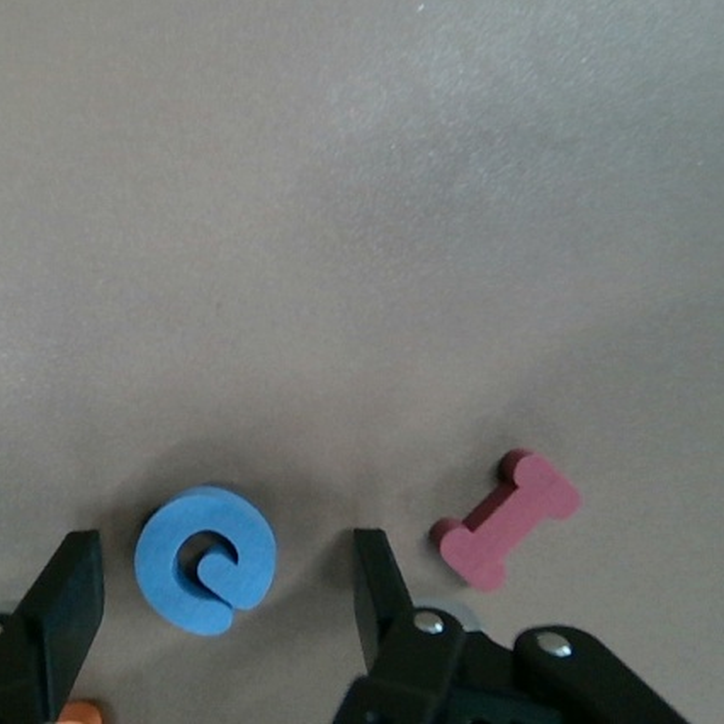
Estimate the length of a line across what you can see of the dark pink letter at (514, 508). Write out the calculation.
Physical size ≈ 3.2 cm
Edge pixels: (452, 570), (555, 468)
Apparent size = √((555 − 452)² + (570 − 468)²) = 145 px
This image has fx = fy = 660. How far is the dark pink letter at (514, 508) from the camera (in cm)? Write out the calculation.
Distance from the camera = focal length × physical size / apparent size = 660 × 3.2 / 145 = 14.6 cm
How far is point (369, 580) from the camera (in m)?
0.128
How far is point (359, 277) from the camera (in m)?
0.155
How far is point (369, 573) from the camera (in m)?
0.131
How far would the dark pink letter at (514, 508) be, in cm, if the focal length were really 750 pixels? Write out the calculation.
Distance from the camera = focal length × physical size / apparent size = 750 × 3.2 / 145 = 16.6 cm
